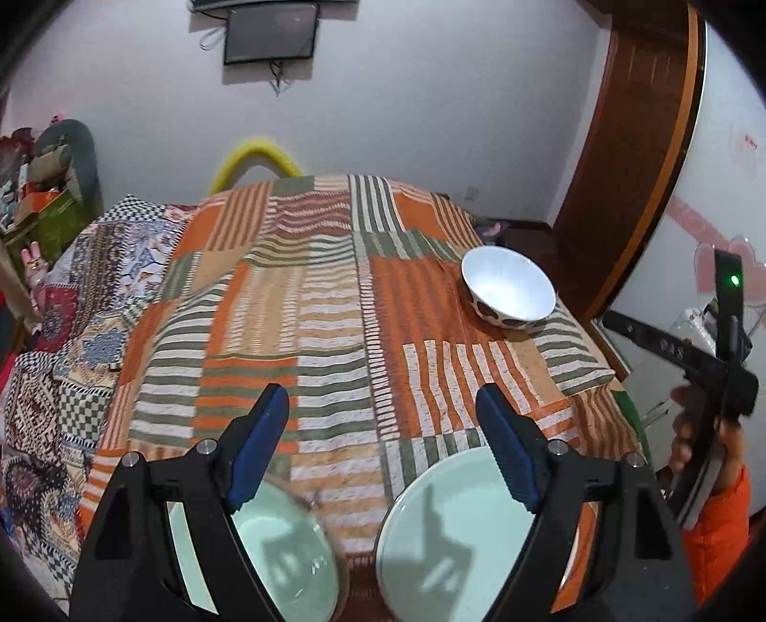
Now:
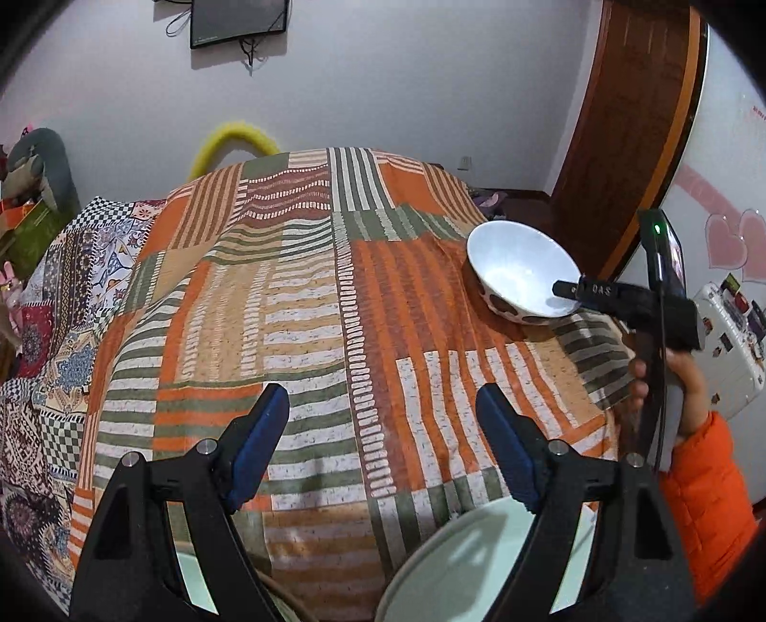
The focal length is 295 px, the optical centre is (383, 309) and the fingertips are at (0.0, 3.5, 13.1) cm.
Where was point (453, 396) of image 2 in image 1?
[445, 375]
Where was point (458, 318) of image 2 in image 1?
[452, 319]
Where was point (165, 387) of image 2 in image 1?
[212, 357]
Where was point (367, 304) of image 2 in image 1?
[382, 304]
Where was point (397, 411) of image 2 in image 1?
[403, 379]
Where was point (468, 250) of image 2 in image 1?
[462, 268]
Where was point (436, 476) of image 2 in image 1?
[430, 429]
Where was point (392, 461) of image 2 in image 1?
[398, 414]
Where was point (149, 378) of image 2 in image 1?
[197, 349]
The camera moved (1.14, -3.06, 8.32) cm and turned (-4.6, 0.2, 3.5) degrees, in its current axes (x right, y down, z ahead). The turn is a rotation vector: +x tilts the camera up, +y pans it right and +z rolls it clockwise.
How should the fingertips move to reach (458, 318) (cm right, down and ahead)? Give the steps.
In image 1: (452, 319)
Lens distortion: small
With the camera's turn undone = (452, 319) rotated by (4.6, -0.2, -3.5) degrees = (451, 291)
Parallax in y = 291 - 318 = -27 px
Pixels from centre = 291 - 309 = -18 px
Depth = (focal length * move down - pixels from centre * move ahead) / parallax = (295 * (-3.06) - (-18) * 8.32) / (-27) = (-902.7 - (-149.76)) / (-27) = -752.94 / (-27) = 27.9 cm
Right of the camera: about 7.3 cm
Down from the camera: about 0.9 cm
From the fingertips = (right, down, depth) - fingertips = (7.3, 0.9, 27.9) - (0.0, 3.5, 13.1) = (7.3, -2.6, 14.8) cm
Between the fingers? no
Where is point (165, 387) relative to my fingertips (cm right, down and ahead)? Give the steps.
In image 1: (212, 357)
Lens distortion: too large to triangulate
Depth: about 21.9 cm
Right of the camera: about -21.0 cm
Down from the camera: about 7.5 cm
From the fingertips = (right, down, depth) - fingertips = (-21.0, 7.5, 21.9) - (0.0, 3.5, 13.1) = (-21.0, 4.0, 8.8) cm
Between the fingers? no
